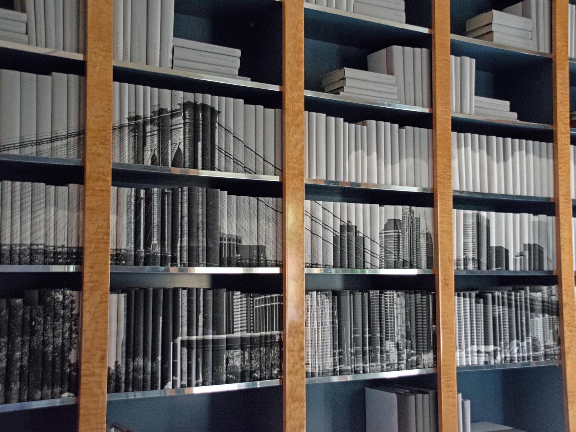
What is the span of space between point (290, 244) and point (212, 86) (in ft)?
2.07

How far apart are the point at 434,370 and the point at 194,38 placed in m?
1.62

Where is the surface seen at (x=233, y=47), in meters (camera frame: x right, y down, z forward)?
(-0.22, -0.69, 2.62)

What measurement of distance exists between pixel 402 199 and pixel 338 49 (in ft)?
2.37

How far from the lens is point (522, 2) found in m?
2.97

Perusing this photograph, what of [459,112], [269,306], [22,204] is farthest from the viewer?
[459,112]

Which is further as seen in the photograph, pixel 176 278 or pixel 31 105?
pixel 176 278

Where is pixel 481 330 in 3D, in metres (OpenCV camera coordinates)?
(0.81, 0.48, 2.70)

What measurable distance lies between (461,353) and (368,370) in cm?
45

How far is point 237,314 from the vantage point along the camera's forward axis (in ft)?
7.29

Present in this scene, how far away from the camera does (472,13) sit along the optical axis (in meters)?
3.16

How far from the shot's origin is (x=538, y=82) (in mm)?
3011

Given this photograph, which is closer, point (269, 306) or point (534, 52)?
point (269, 306)

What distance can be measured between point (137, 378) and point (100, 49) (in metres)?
1.04

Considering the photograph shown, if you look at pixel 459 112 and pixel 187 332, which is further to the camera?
pixel 459 112

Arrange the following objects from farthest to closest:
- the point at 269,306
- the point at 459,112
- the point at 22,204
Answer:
the point at 459,112
the point at 269,306
the point at 22,204

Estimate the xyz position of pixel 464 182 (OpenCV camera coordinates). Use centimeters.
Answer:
(75, -14, 272)

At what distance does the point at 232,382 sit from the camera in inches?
85.9

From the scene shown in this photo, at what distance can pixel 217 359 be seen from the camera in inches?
85.1

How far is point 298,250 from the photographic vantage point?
7.60ft

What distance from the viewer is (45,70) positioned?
2.15m

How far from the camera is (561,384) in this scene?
284 centimetres

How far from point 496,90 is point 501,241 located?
2.92ft
